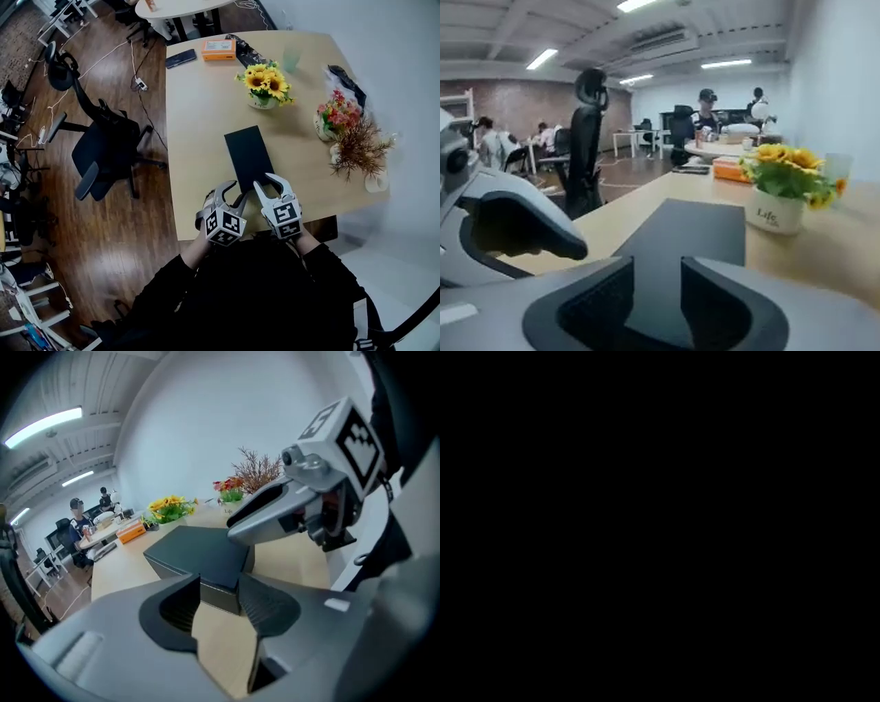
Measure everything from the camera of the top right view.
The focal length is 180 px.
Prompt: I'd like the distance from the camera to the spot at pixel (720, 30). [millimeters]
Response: Approximately 3262 mm

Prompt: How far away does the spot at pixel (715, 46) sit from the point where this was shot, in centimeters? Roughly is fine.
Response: Approximately 354 cm

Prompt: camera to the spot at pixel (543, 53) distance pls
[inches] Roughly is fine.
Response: Approximately 107 in

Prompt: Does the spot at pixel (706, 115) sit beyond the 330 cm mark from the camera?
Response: Nope

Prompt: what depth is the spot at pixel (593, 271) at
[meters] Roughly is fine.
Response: Approximately 0.08 m

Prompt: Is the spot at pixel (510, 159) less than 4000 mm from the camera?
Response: Yep

